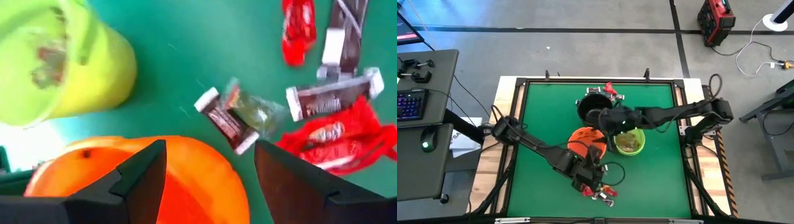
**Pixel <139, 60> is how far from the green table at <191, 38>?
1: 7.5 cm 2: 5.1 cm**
1

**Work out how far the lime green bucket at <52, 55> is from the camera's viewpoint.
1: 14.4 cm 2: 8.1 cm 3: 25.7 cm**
3

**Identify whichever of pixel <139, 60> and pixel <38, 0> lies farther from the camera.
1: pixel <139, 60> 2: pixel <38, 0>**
1

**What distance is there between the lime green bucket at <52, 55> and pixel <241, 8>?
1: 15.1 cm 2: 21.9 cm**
2

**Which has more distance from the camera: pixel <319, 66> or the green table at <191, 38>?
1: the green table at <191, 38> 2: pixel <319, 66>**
1

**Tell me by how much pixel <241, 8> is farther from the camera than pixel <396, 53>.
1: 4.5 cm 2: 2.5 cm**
1

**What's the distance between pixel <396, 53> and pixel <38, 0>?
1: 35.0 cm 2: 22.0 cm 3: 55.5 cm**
1

